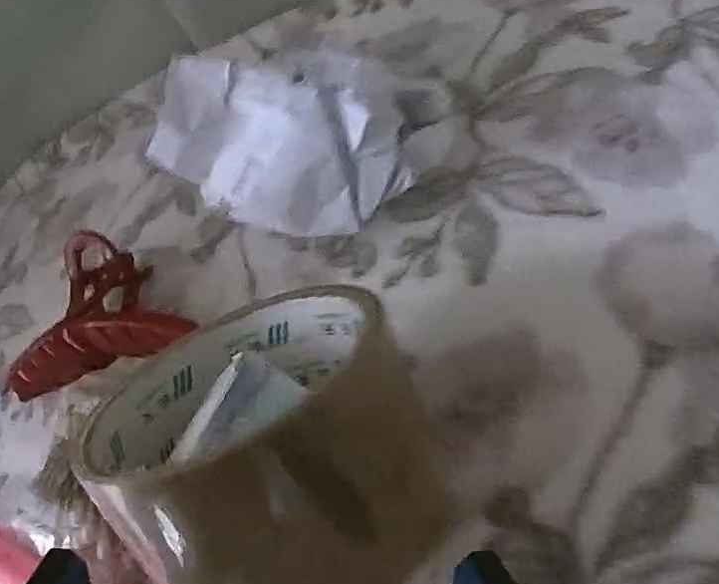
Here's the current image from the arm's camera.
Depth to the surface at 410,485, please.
12.9 cm.
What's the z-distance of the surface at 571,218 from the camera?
20.5 cm.
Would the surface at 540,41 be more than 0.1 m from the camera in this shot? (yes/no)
Yes.
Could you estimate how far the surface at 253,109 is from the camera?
19.6 cm.
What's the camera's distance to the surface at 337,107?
19.4 cm.
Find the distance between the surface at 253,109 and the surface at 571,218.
11.3 cm.
